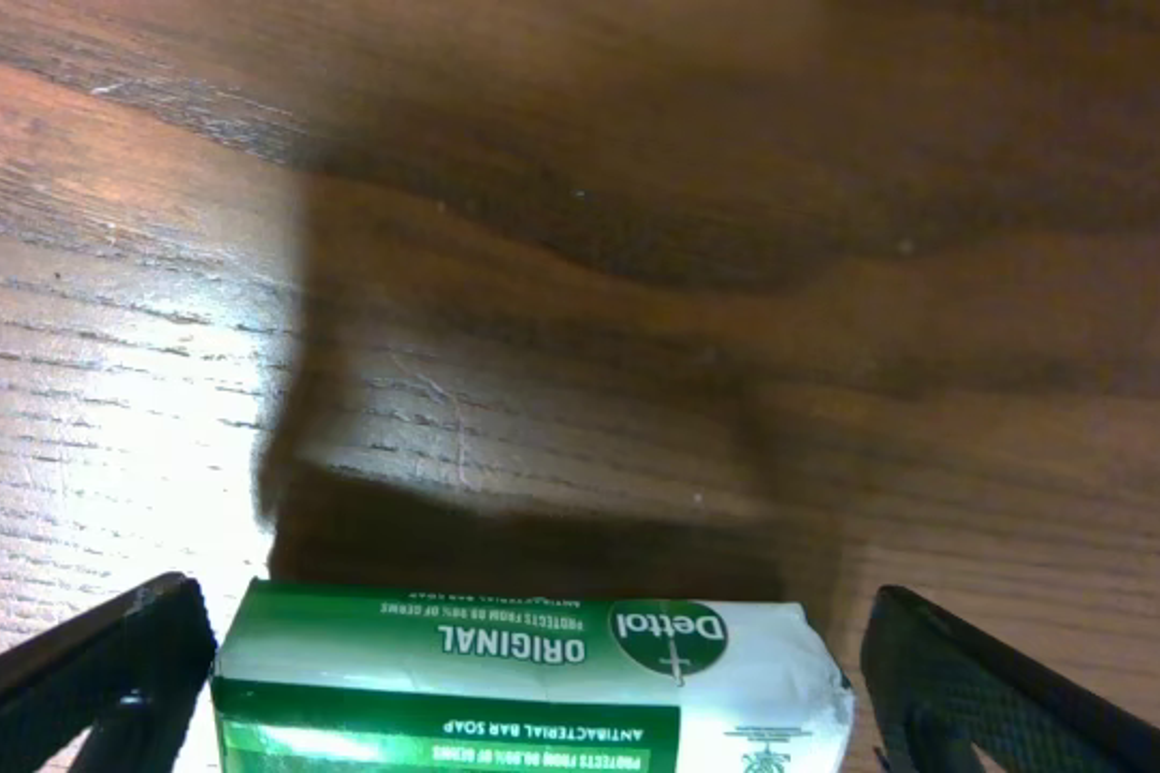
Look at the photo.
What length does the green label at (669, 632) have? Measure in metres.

0.015 metres

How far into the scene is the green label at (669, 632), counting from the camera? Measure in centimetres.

9.6 centimetres

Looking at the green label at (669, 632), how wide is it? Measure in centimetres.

1.0 centimetres

